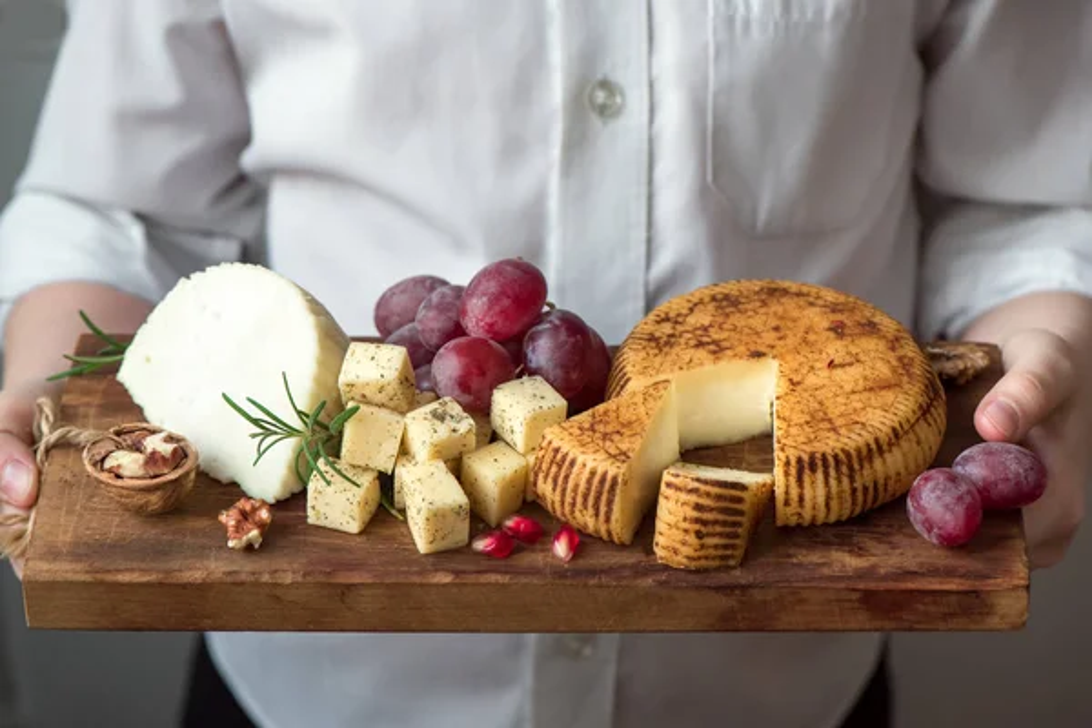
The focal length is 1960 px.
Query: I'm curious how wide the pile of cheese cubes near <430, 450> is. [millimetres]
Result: About 86 millimetres.
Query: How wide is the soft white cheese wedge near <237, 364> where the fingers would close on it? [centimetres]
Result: 8.0 centimetres wide.
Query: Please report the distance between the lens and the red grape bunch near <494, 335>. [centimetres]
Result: Somewhere near 67.3 centimetres.
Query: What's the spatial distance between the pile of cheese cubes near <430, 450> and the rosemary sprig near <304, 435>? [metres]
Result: Close to 0.042 metres.
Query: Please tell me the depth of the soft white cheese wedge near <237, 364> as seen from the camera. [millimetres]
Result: Depth: 676 millimetres.
